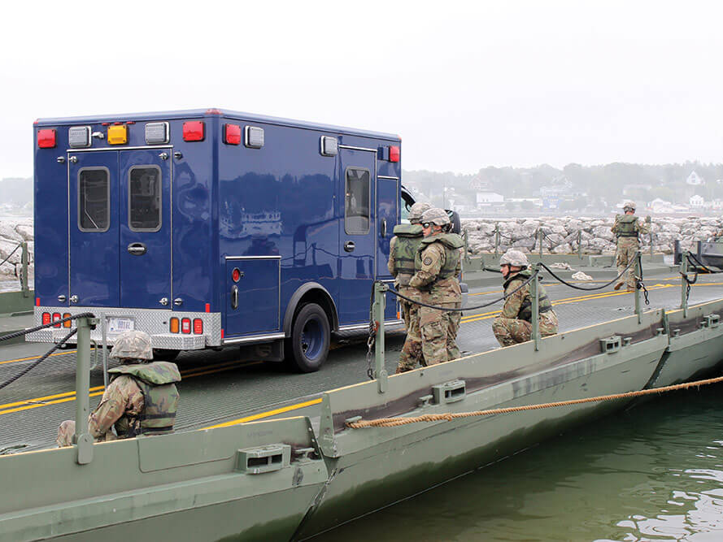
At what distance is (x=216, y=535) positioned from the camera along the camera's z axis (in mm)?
6078

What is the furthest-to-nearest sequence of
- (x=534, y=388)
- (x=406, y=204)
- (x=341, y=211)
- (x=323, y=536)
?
(x=406, y=204) → (x=341, y=211) → (x=534, y=388) → (x=323, y=536)

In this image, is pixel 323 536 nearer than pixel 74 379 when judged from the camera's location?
Yes

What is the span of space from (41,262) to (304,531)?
5.23 metres

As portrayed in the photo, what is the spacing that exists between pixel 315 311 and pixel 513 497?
3.47 m

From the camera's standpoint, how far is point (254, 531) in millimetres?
6392

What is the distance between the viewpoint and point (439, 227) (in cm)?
911

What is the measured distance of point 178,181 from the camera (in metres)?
9.85

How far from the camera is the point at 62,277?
10487mm

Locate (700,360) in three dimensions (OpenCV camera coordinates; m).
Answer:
(4.87, 1.29, 13.26)

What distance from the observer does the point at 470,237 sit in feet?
163

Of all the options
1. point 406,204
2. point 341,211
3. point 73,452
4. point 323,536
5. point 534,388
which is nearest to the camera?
point 73,452

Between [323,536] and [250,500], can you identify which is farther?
[323,536]

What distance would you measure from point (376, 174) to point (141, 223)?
335cm

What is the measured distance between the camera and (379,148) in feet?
39.8

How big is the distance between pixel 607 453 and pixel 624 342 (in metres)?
1.42

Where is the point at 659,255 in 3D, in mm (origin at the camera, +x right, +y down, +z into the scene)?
(10171, -529, 31509)

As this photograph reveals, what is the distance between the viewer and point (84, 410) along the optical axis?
5327 millimetres

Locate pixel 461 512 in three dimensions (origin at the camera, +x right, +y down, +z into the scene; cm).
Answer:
(91, 221, 841)

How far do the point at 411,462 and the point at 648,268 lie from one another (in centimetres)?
2043

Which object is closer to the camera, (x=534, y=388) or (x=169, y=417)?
(x=169, y=417)

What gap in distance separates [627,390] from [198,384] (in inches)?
210

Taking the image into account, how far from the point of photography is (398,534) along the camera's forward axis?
7804mm
